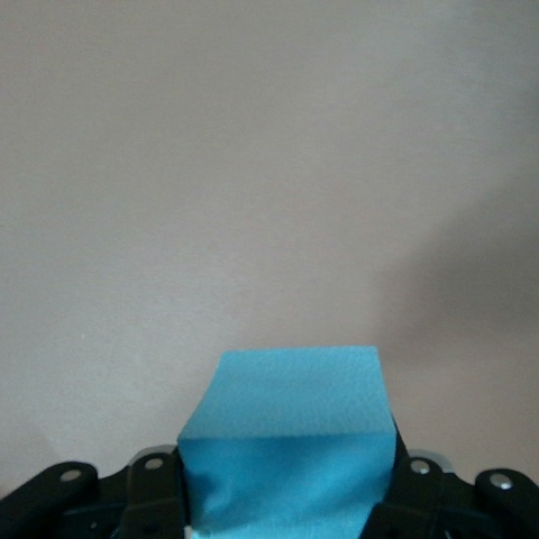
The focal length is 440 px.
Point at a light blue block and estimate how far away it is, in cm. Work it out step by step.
Position in the image: (285, 444)
Endpoints: (179, 442), (394, 442)
Size in the image = 394 − 179 = 215 px
Actual size ≈ 5.6 cm
Distance = focal length × actual size ÷ size in the image = 440 × 5.6 ÷ 215 = 11.5 cm
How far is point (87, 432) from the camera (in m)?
0.328
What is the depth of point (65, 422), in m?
0.330
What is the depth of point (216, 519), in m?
0.115
